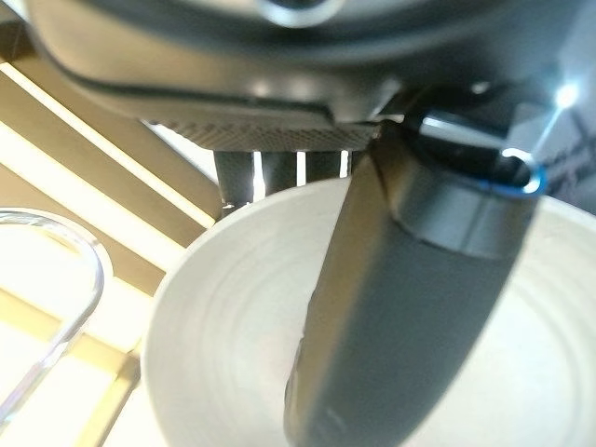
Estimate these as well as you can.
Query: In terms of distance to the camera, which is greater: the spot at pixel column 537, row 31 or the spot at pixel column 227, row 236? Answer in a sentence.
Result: The spot at pixel column 227, row 236 is further.
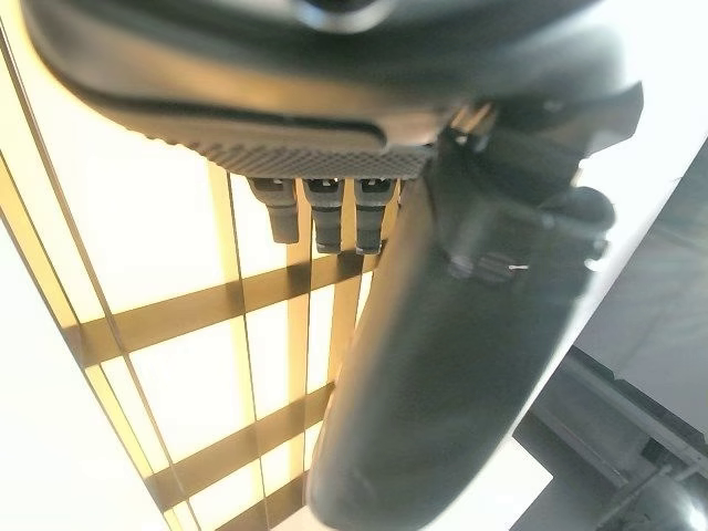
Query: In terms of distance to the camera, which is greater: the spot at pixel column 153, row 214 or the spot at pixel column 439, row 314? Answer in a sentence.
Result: The spot at pixel column 153, row 214 is further.
